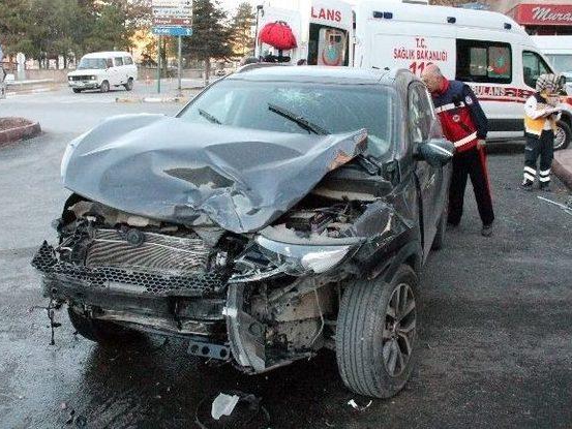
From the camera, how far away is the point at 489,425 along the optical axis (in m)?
3.20

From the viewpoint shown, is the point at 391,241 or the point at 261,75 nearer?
the point at 391,241

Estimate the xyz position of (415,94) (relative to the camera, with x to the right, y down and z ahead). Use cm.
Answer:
(101, -94, 488)

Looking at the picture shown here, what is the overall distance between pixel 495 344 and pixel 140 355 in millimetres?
2350

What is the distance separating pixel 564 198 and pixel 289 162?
6.99m

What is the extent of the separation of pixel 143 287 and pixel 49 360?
1304 mm

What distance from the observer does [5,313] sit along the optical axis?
456 cm

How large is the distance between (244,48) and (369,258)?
233 ft

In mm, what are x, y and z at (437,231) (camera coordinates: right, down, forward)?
(1379, 151, 5689)

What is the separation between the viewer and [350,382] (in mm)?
3233

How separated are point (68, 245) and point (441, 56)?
988cm

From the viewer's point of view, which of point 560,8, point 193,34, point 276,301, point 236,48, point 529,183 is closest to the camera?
point 276,301

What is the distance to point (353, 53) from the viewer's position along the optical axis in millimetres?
11923

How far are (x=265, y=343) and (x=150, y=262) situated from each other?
709mm

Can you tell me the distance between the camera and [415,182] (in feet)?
13.1

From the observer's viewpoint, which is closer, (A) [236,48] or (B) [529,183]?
(B) [529,183]

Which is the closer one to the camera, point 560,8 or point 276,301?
point 276,301

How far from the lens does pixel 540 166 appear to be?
9.36 m

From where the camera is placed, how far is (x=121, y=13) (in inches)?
2367

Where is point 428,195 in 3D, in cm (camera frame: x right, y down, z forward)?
(105, -14, 457)

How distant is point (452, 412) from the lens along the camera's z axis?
3315 millimetres

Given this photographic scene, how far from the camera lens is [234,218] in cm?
296

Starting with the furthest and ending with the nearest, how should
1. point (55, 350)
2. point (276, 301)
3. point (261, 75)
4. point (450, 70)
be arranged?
1. point (450, 70)
2. point (261, 75)
3. point (55, 350)
4. point (276, 301)
